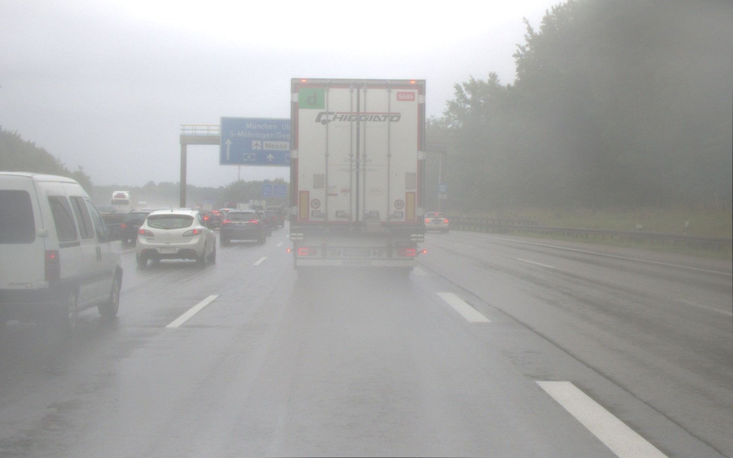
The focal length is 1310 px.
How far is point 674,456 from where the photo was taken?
7.86 meters

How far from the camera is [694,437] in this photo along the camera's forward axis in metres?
8.72

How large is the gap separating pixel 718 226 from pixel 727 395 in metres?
45.8

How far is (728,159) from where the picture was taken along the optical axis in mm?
69045

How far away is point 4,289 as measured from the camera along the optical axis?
14.0 meters

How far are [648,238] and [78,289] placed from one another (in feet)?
167

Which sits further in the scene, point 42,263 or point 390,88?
point 390,88

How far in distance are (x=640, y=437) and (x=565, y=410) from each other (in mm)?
1201

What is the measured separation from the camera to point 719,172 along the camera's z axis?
78203 millimetres

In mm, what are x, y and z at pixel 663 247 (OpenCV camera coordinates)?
(12830, 963, 56016)

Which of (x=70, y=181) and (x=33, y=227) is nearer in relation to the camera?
(x=33, y=227)

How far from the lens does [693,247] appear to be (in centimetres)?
5258

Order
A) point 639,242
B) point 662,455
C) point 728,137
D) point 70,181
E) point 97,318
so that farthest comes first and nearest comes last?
point 728,137 → point 639,242 → point 70,181 → point 97,318 → point 662,455

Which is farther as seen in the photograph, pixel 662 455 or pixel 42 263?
pixel 42 263

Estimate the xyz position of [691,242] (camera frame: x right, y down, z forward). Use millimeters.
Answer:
(13790, 776, 55054)

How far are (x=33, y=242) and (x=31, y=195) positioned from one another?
50cm

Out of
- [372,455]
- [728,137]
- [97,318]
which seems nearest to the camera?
[97,318]

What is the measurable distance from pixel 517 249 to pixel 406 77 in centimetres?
389

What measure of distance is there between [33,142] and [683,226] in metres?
50.3

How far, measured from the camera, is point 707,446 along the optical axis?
8.33 m

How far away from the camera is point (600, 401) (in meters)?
10.3

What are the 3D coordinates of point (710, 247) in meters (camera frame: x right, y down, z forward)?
(13.99, 0.93, 52.84)

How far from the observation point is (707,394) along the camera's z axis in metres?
10.9
